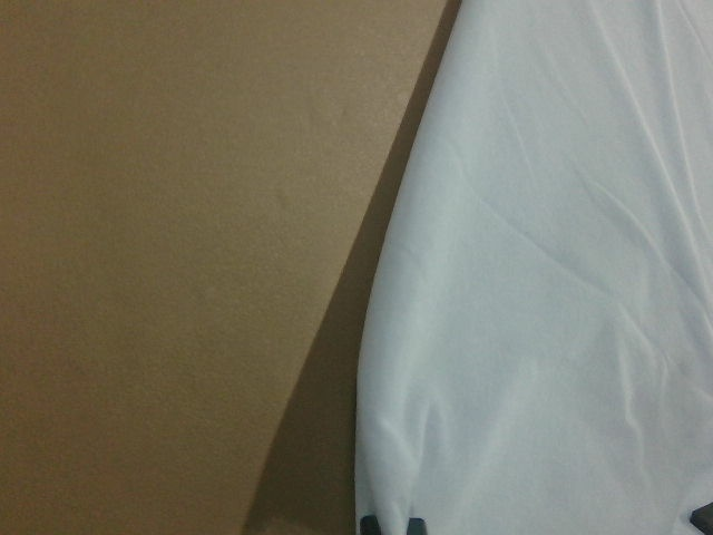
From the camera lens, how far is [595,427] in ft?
0.831

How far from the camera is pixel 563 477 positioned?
23.5cm

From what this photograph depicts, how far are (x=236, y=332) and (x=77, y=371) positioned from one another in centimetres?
4.2

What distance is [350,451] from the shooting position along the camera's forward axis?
0.171 metres

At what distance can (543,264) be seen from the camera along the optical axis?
23.8 centimetres

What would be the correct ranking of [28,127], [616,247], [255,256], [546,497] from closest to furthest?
[28,127] < [255,256] < [546,497] < [616,247]

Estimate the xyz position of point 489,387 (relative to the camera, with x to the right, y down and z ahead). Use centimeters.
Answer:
(5.4, 4.7, 20.9)

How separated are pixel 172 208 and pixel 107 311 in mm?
32

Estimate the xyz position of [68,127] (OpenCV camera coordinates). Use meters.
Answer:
(-0.072, -0.036, 0.128)

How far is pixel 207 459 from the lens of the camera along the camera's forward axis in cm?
14.3

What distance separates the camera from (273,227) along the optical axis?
0.526ft

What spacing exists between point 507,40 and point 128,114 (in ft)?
0.567

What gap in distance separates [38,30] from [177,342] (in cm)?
8.5

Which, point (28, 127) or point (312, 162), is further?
point (312, 162)

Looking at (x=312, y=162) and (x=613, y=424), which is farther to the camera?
(x=613, y=424)

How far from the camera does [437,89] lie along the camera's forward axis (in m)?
0.206

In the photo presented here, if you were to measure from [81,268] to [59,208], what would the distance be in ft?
0.050

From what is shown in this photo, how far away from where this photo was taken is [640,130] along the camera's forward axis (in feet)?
0.987

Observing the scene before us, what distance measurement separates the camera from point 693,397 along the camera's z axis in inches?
12.62

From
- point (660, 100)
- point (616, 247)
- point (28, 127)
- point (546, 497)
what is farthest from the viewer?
point (660, 100)

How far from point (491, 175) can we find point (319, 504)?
14.6 cm

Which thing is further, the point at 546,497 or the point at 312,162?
the point at 546,497

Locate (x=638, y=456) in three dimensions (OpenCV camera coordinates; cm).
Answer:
(15.1, 9.9, 27.6)
